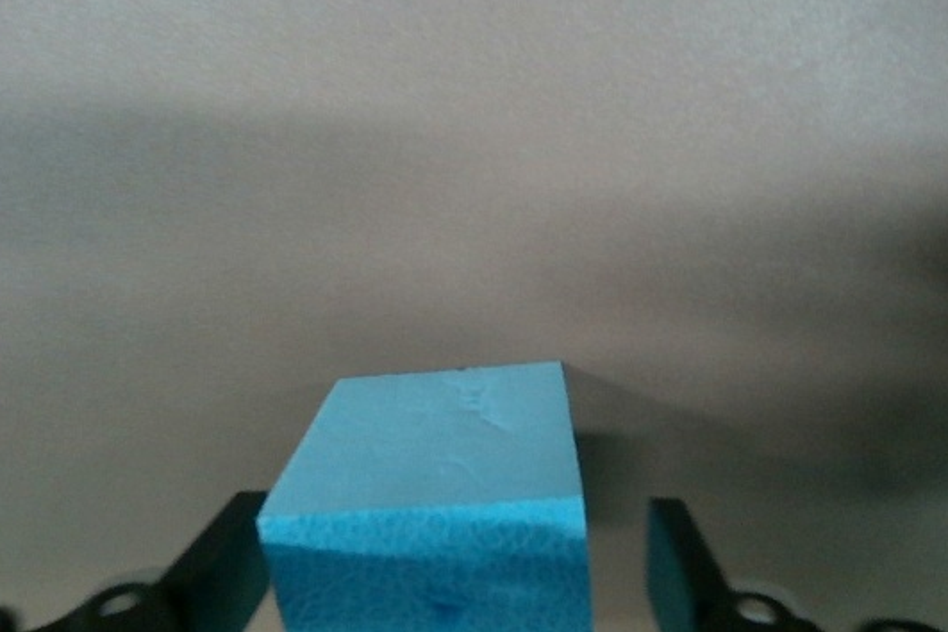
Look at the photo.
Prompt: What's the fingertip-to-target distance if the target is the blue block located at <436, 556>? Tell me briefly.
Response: About 2.0 inches from the blue block located at <436, 556>.

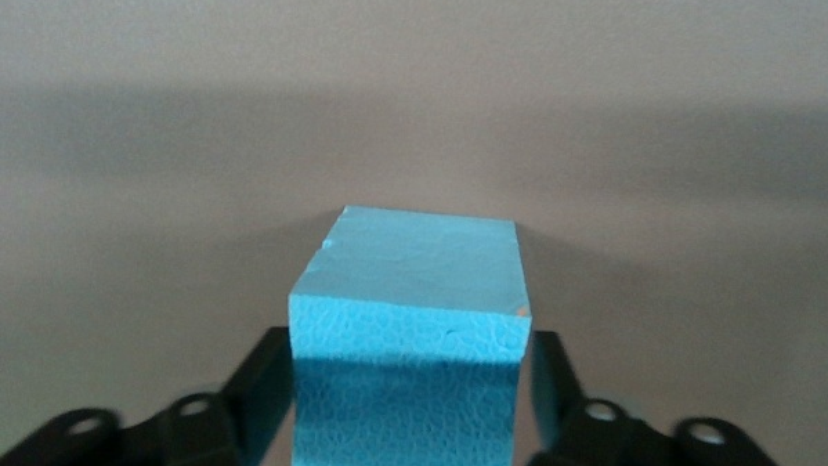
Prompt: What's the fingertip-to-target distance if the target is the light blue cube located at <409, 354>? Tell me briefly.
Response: About 1.8 inches from the light blue cube located at <409, 354>.

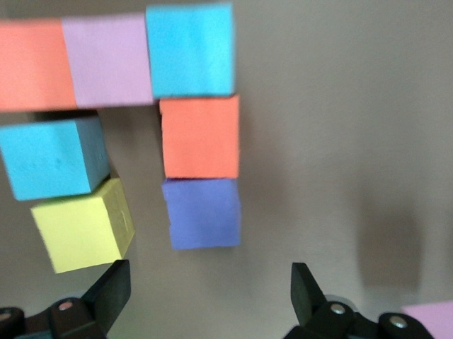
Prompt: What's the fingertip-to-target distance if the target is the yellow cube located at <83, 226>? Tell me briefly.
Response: About 5.2 inches from the yellow cube located at <83, 226>.

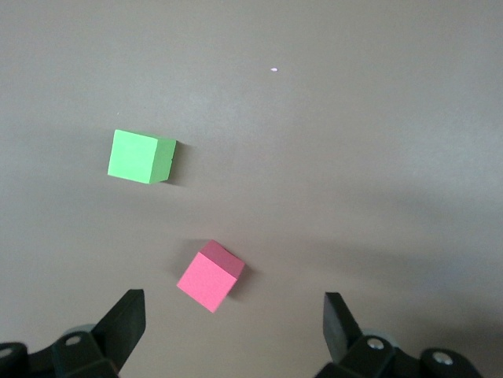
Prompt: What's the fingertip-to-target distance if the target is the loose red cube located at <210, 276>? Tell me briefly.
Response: About 9.3 inches from the loose red cube located at <210, 276>.

